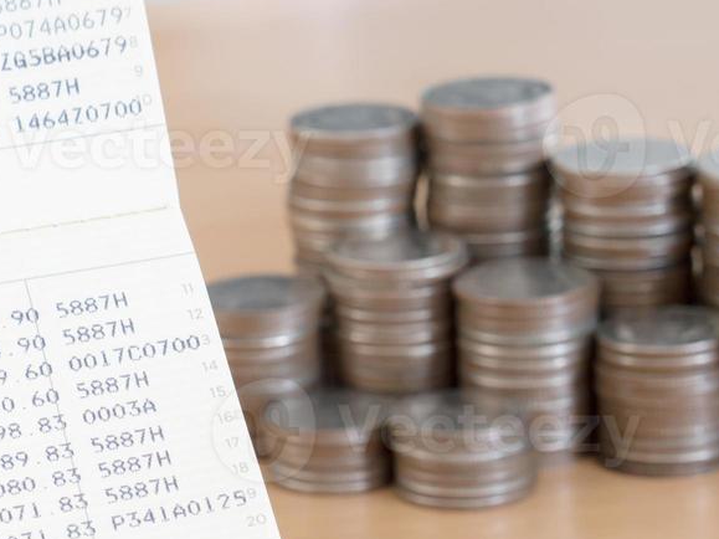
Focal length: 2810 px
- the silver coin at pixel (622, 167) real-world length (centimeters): 2.4
